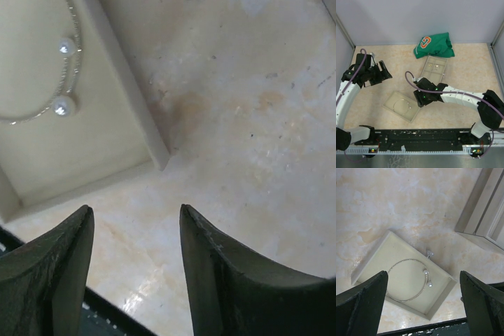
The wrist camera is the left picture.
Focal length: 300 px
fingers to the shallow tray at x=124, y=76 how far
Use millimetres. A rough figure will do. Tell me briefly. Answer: The distance from the fingertips to the shallow tray at x=124, y=76 is 85 millimeters.
